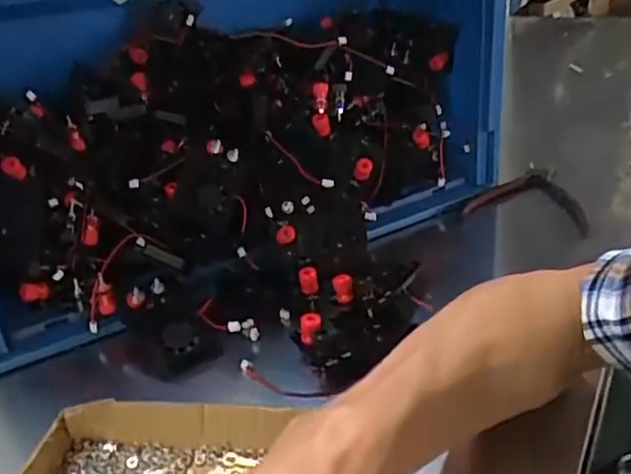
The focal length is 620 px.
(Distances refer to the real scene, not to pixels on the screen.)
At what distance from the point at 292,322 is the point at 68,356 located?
0.195 m

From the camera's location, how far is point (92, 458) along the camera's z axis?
0.413 meters

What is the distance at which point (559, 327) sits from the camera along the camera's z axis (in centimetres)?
36.6

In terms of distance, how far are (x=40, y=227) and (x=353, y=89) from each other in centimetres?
32.3

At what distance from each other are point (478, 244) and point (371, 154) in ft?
0.517

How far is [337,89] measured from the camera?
0.599 meters

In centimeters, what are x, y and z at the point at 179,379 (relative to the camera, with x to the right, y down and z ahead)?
(-10.7, 11.2, 49.1)

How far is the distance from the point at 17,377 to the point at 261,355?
0.665 feet

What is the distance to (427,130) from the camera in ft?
2.194

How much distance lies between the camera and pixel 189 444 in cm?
41.5

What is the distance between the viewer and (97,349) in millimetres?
538

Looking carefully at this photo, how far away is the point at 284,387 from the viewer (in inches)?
18.20

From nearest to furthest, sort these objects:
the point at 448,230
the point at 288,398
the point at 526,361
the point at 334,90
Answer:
the point at 526,361
the point at 288,398
the point at 334,90
the point at 448,230

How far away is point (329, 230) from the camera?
0.590 meters

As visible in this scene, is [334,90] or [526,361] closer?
[526,361]

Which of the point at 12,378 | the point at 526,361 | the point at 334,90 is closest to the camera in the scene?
the point at 526,361

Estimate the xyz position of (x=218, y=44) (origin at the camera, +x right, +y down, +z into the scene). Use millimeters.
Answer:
(-90, -178, 578)

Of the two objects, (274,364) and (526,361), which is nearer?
(526,361)

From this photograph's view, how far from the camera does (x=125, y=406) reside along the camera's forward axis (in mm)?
417

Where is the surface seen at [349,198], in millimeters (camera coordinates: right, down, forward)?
(34, -40, 635)

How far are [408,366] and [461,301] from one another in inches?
3.30
